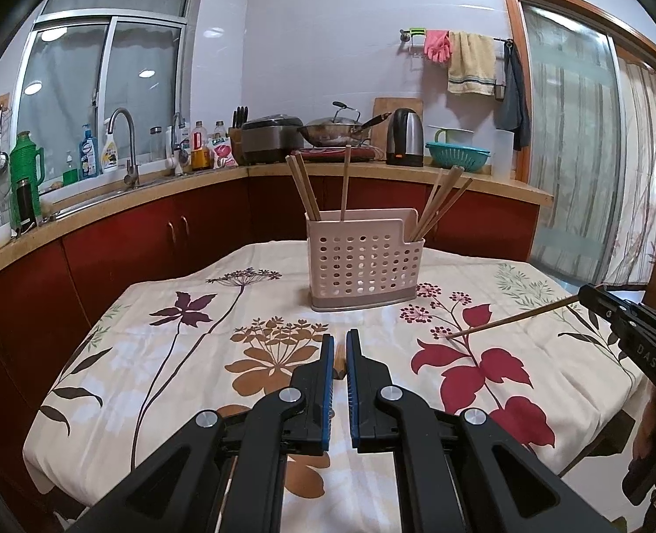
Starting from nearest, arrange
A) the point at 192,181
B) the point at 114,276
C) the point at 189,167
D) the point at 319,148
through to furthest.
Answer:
the point at 114,276
the point at 192,181
the point at 319,148
the point at 189,167

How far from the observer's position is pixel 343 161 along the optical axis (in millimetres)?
996

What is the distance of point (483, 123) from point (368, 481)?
141.0 cm

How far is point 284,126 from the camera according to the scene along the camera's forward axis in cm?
110.5

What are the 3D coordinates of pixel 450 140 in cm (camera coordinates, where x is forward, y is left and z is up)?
(97.5, -52.0, 54.6)

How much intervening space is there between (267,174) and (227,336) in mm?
804

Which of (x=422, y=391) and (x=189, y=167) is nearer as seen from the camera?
(x=422, y=391)

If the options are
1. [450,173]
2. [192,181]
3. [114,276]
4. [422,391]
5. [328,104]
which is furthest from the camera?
[328,104]

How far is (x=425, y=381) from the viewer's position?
0.912ft

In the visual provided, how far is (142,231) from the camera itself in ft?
2.18

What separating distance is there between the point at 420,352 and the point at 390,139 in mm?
828

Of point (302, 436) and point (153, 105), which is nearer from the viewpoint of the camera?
point (302, 436)

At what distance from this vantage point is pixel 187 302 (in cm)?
44.0

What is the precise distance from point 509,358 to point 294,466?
30.4cm

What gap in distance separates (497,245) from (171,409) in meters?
0.90

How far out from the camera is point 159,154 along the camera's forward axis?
1.18m

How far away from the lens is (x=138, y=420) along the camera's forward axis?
20.9cm

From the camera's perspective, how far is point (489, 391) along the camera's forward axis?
0.25 meters

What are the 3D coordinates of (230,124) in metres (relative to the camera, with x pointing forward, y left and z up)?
(1.291, 0.552, 0.796)

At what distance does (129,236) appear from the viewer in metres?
0.62

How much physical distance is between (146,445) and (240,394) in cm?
13.1

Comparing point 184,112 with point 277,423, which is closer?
point 277,423

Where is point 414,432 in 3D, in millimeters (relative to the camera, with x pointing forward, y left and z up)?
(60, -23, -45)
